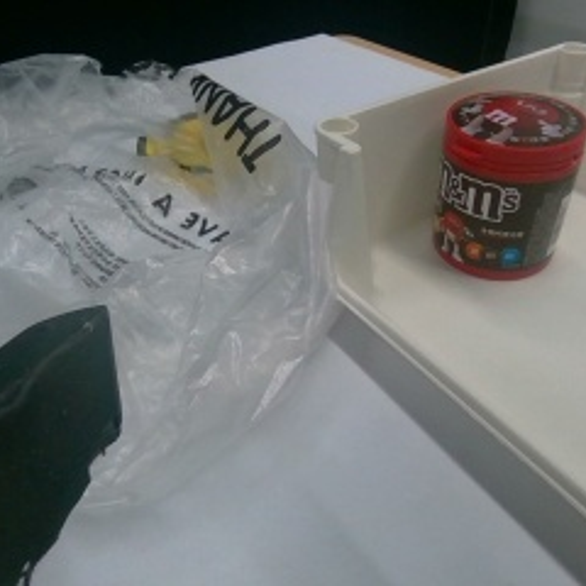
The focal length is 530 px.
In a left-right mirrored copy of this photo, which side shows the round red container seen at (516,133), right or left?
left

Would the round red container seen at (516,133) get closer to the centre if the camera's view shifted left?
no

